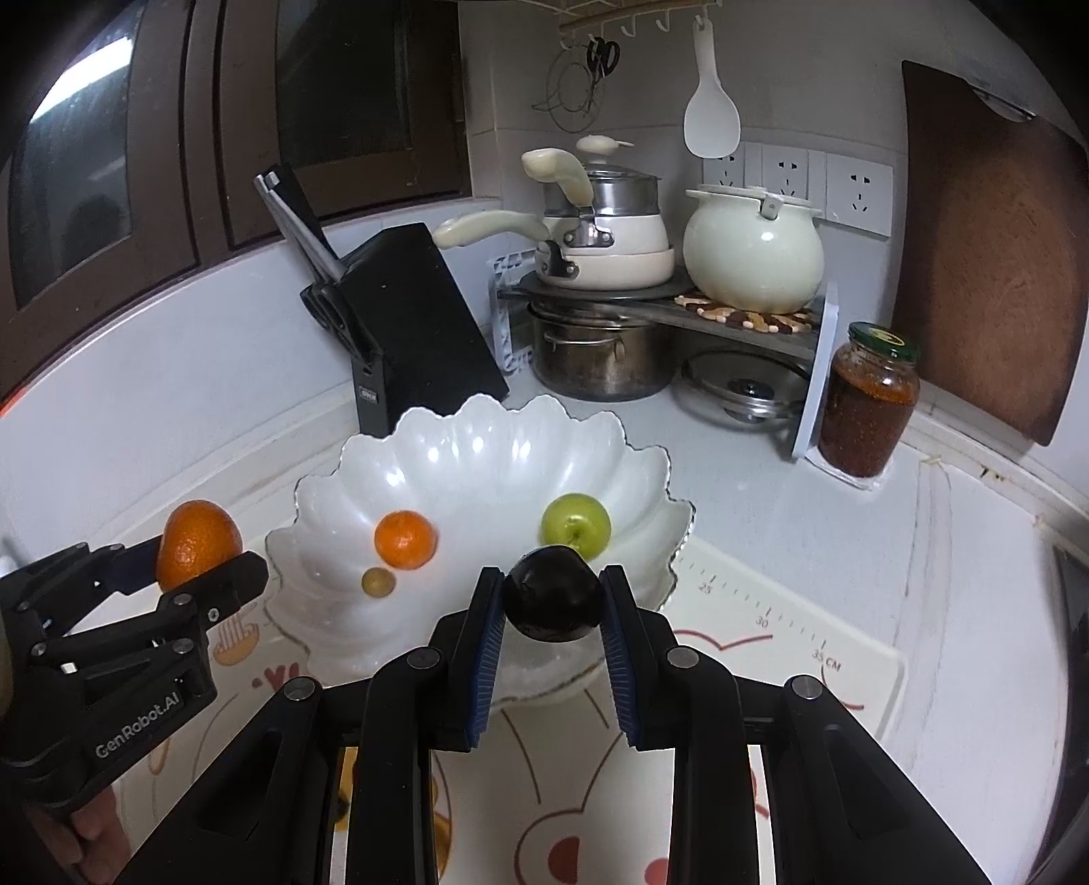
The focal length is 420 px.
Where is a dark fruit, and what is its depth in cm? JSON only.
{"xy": [553, 597], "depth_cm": 10.8}
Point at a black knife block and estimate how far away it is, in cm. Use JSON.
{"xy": [425, 355], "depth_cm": 40.2}
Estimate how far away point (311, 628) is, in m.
0.212
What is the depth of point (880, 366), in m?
0.294
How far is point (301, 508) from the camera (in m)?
0.280
